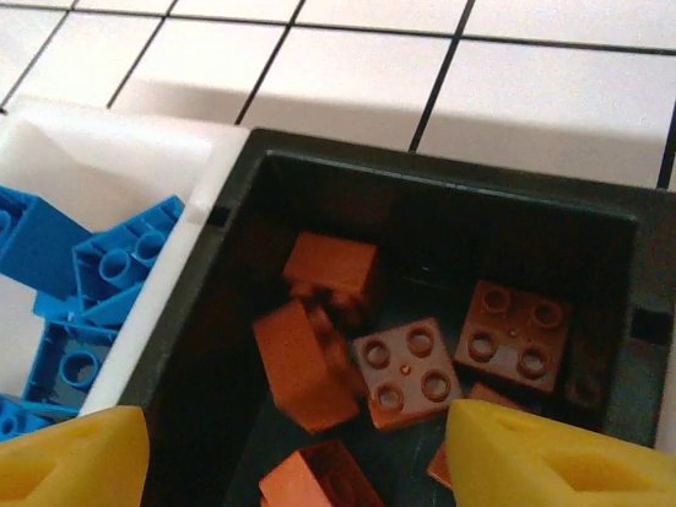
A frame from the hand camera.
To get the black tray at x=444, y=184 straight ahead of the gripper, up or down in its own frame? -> up
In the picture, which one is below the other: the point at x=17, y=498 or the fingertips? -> the point at x=17, y=498
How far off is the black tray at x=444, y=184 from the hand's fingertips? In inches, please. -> 3.0 inches
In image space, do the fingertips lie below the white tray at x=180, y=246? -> yes
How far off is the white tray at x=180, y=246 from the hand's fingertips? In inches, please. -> 2.9 inches
